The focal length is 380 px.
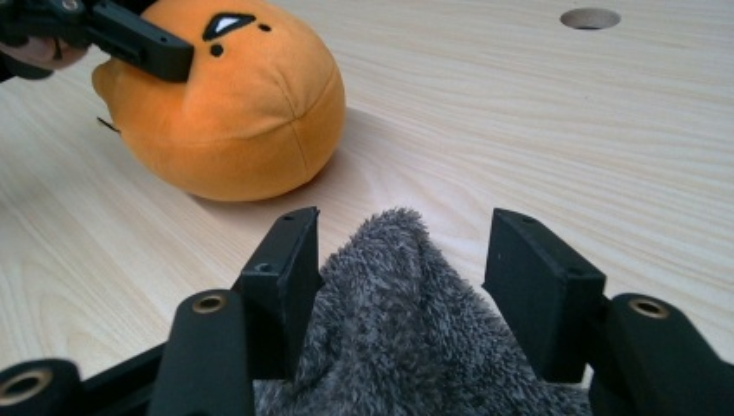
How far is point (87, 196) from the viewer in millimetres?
276

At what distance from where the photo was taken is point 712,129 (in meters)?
0.226

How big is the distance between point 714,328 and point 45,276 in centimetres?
34.4

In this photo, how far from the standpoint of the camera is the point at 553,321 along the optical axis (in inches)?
2.83

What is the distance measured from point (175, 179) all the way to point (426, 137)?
0.160 metres

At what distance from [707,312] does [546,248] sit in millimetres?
136

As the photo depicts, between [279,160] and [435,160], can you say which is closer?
[279,160]

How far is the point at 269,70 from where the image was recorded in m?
0.179

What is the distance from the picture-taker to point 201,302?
0.216 ft

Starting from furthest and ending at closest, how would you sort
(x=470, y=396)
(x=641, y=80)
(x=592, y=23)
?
(x=592, y=23)
(x=641, y=80)
(x=470, y=396)

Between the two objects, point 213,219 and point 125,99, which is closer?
point 125,99

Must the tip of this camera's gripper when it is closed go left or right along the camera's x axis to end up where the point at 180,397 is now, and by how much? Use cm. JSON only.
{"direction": "left", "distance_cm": 3.2}

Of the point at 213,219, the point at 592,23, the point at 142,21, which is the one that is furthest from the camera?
the point at 592,23

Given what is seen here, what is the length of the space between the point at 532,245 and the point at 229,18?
177mm

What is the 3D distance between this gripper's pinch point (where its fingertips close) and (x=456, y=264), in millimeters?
89

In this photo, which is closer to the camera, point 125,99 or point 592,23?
point 125,99

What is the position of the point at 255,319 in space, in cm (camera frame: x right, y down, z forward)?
(-2.1, 2.1, 7.1)

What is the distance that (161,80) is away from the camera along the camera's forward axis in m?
0.183

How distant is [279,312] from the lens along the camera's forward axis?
71mm

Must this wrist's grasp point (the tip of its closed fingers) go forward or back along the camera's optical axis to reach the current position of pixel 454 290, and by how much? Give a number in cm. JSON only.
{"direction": "forward", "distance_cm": 3.7}

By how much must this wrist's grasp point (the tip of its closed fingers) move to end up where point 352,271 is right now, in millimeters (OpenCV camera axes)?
(-15, 21, 49)

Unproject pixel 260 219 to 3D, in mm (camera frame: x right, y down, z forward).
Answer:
(-65, 7, 233)

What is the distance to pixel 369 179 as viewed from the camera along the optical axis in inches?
9.55

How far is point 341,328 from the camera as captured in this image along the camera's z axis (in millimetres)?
146

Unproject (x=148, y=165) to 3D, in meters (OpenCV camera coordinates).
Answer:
(-0.120, -0.023, 0.206)

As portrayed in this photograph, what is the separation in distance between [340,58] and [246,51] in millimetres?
204

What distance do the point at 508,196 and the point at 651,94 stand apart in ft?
0.468
